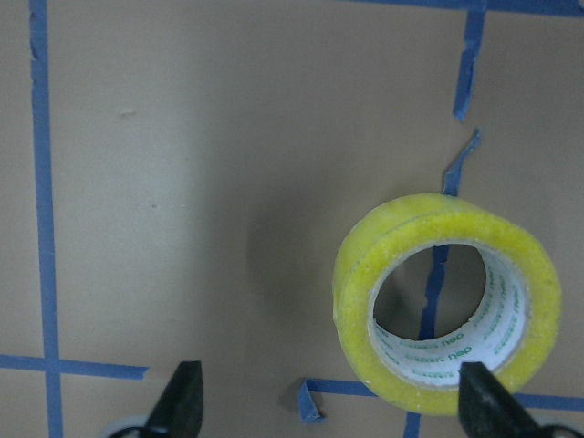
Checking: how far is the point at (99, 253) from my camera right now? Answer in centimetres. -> 24.7 centimetres.
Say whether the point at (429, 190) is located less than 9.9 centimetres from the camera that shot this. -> no
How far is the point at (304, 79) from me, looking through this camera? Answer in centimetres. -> The point at (304, 79) sits about 22.2 centimetres away.
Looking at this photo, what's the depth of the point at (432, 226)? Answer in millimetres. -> Maybe 188 millimetres.
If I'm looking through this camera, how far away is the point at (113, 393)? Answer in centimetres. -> The camera is 26.9 centimetres from the point at (113, 393).
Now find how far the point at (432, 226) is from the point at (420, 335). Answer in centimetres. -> They're about 9.4 centimetres apart.
